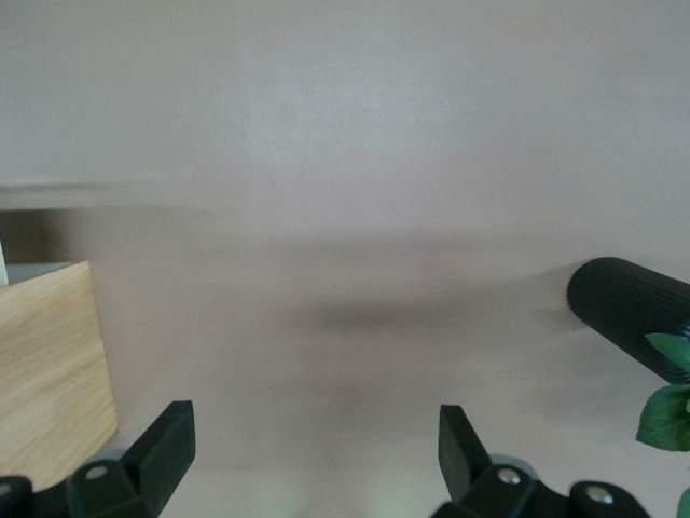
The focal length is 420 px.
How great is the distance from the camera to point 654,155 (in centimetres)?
50.9

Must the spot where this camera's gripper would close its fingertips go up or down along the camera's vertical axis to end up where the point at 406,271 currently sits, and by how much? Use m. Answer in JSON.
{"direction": "up", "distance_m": 0.046}

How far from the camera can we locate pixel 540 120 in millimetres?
505

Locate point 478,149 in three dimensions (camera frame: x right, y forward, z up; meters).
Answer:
(0.161, 0.515, 0.137)

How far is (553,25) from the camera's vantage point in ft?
1.579

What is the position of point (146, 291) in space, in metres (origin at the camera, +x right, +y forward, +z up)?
(-0.277, 0.570, -0.043)

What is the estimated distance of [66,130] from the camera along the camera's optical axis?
527mm

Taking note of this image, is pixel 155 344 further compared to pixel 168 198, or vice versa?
pixel 155 344

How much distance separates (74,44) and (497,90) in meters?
0.517

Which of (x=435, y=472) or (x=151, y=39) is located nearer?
(x=151, y=39)

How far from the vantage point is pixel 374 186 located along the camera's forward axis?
0.529 m

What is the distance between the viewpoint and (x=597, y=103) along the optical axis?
498 mm

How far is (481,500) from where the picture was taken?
0.314 feet

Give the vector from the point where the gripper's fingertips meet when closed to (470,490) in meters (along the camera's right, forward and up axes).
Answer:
(0.041, -0.062, 0.003)

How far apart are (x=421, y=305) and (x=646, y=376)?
330 millimetres

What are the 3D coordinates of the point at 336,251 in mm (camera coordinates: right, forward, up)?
(-14, 549, 11)

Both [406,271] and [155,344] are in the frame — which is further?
[155,344]

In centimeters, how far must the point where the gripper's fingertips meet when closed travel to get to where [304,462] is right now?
51.9

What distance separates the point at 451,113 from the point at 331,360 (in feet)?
1.180

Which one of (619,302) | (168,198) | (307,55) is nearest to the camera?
(619,302)

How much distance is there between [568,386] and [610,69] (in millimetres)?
413

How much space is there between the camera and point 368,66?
1.635 ft

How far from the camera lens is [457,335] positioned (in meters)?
0.568

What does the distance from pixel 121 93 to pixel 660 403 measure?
64.4 centimetres

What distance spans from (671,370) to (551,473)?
1.143 ft

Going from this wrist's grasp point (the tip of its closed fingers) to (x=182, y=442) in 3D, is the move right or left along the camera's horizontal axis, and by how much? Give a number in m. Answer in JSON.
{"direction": "left", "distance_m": 0.046}

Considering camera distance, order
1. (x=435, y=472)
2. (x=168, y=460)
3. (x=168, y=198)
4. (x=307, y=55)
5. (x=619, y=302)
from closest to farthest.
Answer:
(x=168, y=460) < (x=619, y=302) < (x=307, y=55) < (x=168, y=198) < (x=435, y=472)
